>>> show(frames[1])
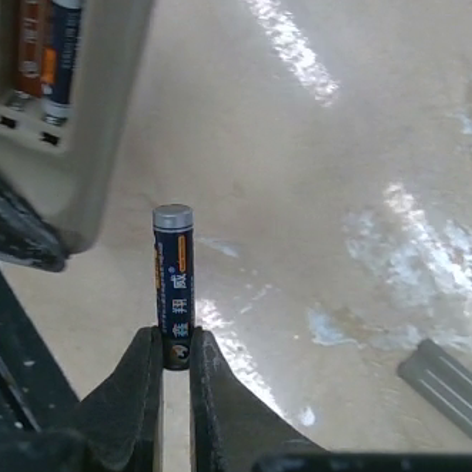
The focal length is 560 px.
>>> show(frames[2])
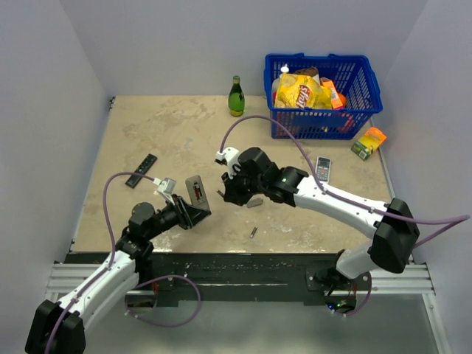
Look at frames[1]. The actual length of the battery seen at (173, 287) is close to 0.041 m.
